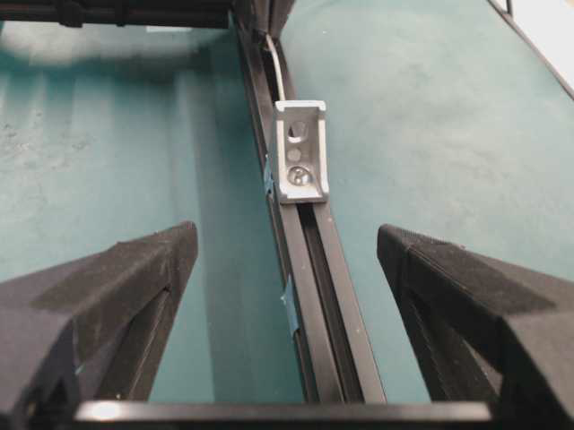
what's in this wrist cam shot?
Two dark gripper fingers are open on either side of a dark slotted rail with a metal bracket on it, over a worn green surface.
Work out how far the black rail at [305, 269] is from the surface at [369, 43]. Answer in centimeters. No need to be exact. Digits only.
23
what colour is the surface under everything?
Dull green / teal
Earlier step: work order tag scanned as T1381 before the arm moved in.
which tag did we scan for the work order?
The work order tag was T1381.
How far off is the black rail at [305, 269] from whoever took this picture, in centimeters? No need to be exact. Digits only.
19
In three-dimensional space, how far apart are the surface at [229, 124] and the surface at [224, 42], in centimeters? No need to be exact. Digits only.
8
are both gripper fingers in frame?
Yes, both are
